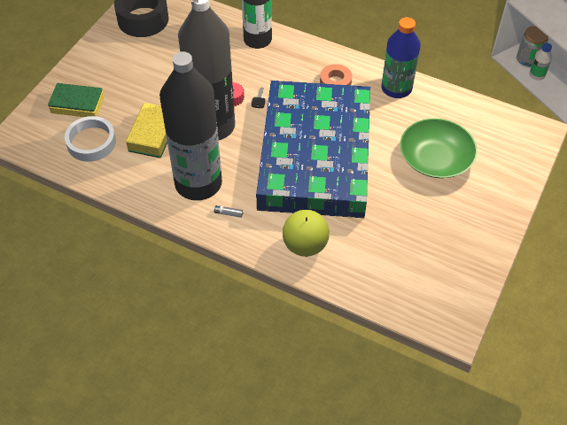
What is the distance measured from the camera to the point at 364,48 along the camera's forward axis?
2.855 meters

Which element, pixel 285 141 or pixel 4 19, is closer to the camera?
pixel 285 141

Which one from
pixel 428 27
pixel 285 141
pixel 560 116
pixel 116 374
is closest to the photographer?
pixel 285 141

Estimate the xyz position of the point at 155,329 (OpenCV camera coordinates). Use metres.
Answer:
(-0.343, 0.314, 2.229)

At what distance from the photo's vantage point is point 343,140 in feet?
5.023

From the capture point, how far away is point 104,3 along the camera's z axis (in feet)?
9.791

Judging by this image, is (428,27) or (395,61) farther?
(428,27)

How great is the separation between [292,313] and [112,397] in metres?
0.518

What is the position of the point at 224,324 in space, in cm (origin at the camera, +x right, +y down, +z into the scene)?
(-15.8, 30.1, 223.9)

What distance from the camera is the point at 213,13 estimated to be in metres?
1.394

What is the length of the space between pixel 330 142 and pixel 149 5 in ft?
1.867

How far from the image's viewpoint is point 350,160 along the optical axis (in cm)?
150.3

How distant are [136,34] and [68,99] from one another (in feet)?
0.762

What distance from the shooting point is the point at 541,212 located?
2.458 m

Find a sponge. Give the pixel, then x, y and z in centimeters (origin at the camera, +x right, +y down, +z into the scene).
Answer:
[75,100], at (-40.4, -21.8, 161.9)

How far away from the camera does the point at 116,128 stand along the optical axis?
63.45 inches

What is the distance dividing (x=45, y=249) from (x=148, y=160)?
0.937 m

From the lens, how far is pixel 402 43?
1556 mm
